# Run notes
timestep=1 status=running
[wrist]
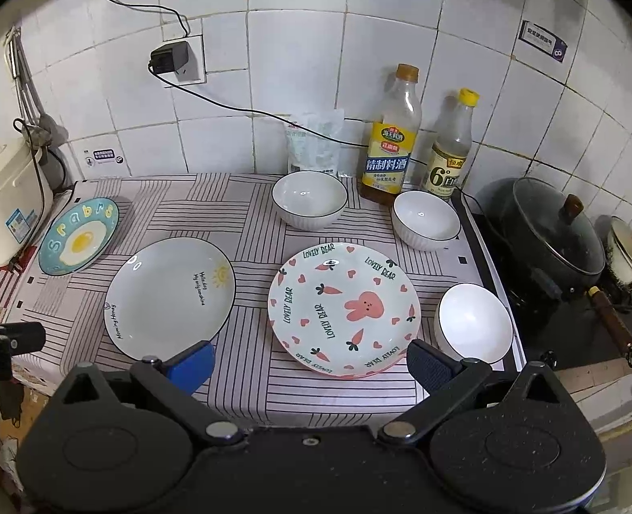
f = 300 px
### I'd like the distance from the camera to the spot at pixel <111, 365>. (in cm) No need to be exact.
Depth: 32 cm.

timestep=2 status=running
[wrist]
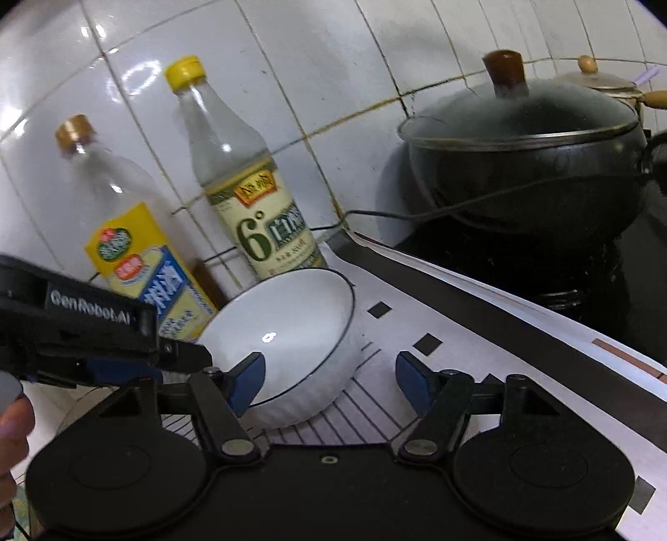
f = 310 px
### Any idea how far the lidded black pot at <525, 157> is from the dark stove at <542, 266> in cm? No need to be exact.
Estimated: 10 cm.

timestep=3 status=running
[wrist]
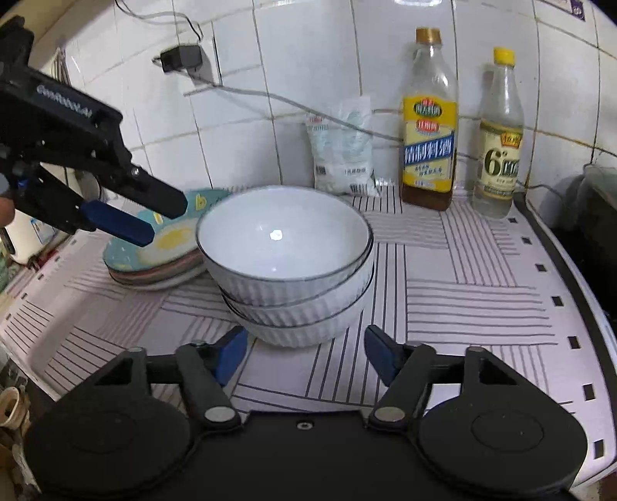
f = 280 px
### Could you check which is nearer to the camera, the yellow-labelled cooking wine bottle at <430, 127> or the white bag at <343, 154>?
That's the yellow-labelled cooking wine bottle.

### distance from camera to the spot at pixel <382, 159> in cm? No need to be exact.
Its depth is about 42 cm.

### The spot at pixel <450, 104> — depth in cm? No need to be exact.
28 cm from the camera.

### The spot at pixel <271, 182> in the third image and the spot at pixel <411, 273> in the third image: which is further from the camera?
The spot at pixel <271, 182> in the third image sits farther back.

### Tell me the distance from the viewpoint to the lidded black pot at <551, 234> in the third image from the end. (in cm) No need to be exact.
40 cm, roughly.

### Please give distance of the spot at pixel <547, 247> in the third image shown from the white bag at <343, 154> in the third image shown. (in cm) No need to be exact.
approx 32 cm

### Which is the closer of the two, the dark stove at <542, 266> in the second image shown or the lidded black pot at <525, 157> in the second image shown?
The lidded black pot is closer to the camera.

